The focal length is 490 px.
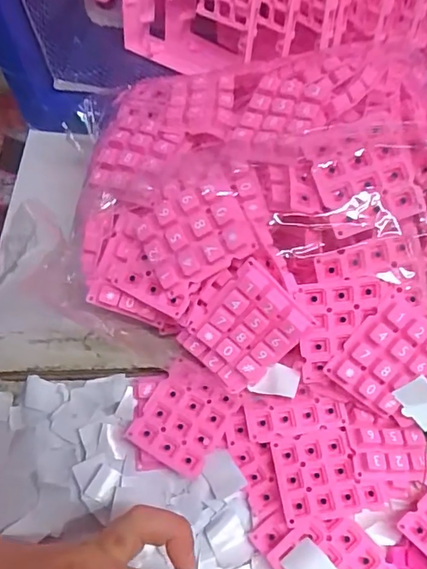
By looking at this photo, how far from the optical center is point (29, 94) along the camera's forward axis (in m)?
0.431

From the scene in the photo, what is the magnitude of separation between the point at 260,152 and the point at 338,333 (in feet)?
0.366

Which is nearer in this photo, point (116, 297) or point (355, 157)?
point (355, 157)

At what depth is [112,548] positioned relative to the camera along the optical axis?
20.7 centimetres

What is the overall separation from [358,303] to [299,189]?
0.070 metres

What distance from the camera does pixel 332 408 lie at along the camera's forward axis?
284 millimetres

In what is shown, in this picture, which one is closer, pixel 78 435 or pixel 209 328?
pixel 209 328

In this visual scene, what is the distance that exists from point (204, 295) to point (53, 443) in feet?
0.443

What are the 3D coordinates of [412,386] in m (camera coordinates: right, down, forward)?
(0.111, 0.057, 0.261)

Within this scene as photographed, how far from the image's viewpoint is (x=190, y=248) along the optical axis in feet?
0.899

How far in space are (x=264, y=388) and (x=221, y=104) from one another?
0.177m

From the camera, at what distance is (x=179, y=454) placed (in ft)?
0.929

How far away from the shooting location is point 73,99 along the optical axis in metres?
0.447

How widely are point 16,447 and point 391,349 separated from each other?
0.772 ft

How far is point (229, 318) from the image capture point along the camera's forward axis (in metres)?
0.266

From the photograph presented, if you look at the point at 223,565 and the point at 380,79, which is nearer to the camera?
the point at 223,565

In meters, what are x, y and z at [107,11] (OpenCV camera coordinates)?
(-0.099, -0.259, 0.514)

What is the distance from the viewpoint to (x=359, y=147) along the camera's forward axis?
26.7cm

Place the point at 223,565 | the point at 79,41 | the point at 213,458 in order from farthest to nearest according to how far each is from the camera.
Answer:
the point at 79,41, the point at 213,458, the point at 223,565

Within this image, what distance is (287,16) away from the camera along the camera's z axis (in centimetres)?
39.3

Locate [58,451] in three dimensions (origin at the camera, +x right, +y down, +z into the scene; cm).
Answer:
(-9.6, 10.4, 30.3)

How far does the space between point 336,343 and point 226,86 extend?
176mm

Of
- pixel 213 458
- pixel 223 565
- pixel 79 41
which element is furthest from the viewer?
pixel 79 41
